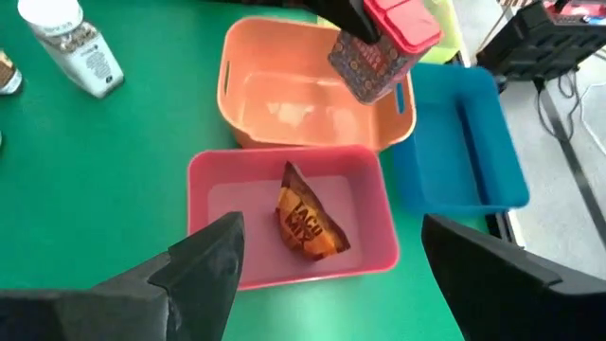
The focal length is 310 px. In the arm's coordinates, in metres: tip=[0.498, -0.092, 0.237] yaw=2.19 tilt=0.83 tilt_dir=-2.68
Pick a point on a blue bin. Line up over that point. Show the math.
Blue bin: pixel (458, 151)
Going straight down, the gripper lands at: (277, 289)
Error right in the image ≈ 0.238 m
Error up in the image ≈ 0.180 m
Image right, in the arm's axes = (cos(yaw), sin(yaw)) = (cos(2.19), sin(2.19)) = (-0.580, 0.814)
Image up, in the arm's axes = (-sin(yaw), cos(yaw)) = (-0.814, -0.580)
Move = error right × image right + error up × image up = 0.238 × (-0.580, 0.814) + 0.180 × (-0.814, -0.580) = (-0.285, 0.089) m
Goal = tip + move = (0.498, -0.092) + (-0.285, 0.089) = (0.213, -0.003) m
Length of the move = √((-0.285)² + 0.089²) = 0.299 m
Lined up to begin with (within 0.02 m)? 0.299 ≥ 0.02, so no
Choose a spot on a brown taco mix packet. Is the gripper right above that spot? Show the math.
Brown taco mix packet: pixel (305, 224)
Going straight down, the gripper lands at: (277, 289)
Error right in the image ≈ 0.017 m
Error up in the image ≈ 0.048 m
Image right, in the arm's axes = (cos(yaw), sin(yaw)) = (cos(2.19), sin(2.19)) = (-0.580, 0.814)
Image up, in the arm's axes = (-sin(yaw), cos(yaw)) = (-0.814, -0.580)
Move = error right × image right + error up × image up = 0.017 × (-0.580, 0.814) + 0.048 × (-0.814, -0.580) = (-0.049, -0.014) m
Goal = tip + move = (0.498, -0.092) + (-0.049, -0.014) = (0.449, -0.106) m
Length of the move = √((-0.049)² + (-0.014)²) = 0.051 m
Lined up (within 0.02 m)? 0.051 ≥ 0.02, so no
